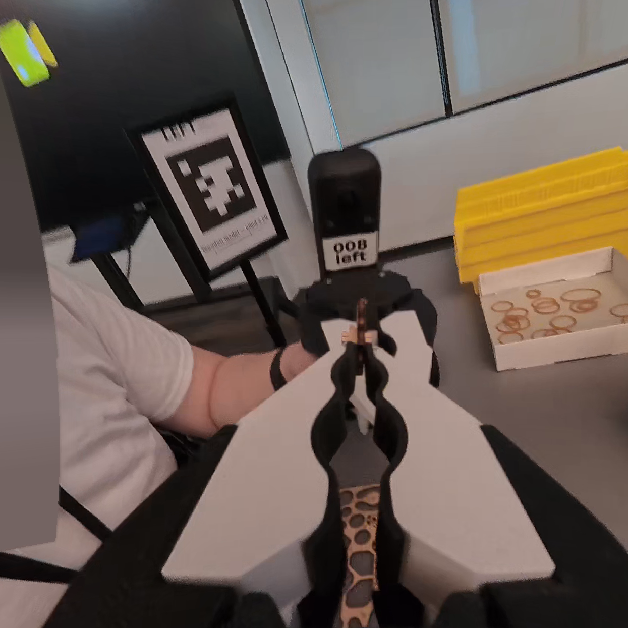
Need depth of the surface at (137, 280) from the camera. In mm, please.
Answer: 3330 mm
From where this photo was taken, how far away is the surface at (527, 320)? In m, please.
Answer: 0.469 m
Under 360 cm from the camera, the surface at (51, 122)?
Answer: yes
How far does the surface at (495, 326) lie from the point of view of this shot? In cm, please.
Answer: 48.5 cm
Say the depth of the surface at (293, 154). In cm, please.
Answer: 289.9 cm
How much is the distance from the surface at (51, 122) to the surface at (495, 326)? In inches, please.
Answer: 62.4 in
